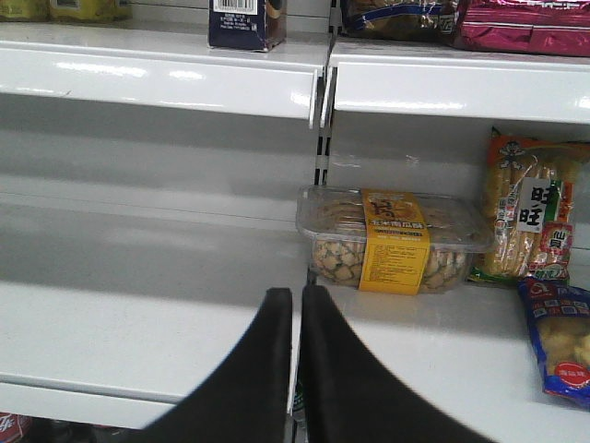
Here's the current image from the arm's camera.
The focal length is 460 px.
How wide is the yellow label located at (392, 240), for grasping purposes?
Around 0.072 meters, I'd say.
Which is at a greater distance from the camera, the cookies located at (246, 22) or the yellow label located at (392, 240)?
Looks like the yellow label.
